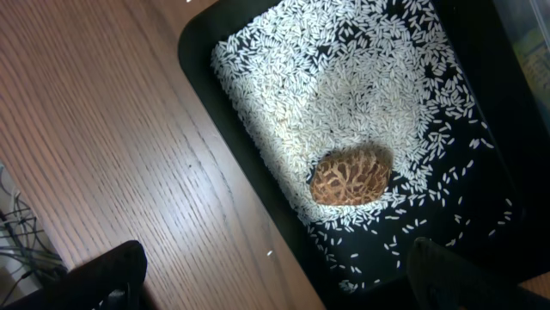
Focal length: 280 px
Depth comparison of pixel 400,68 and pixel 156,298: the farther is pixel 156,298.
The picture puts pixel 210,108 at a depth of 22.1 cm.
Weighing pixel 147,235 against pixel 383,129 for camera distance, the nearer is pixel 383,129.
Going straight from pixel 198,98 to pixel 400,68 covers 16.1 cm.
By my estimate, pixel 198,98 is 22.9 cm from the camera.
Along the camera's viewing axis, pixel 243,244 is 25.3 cm out.
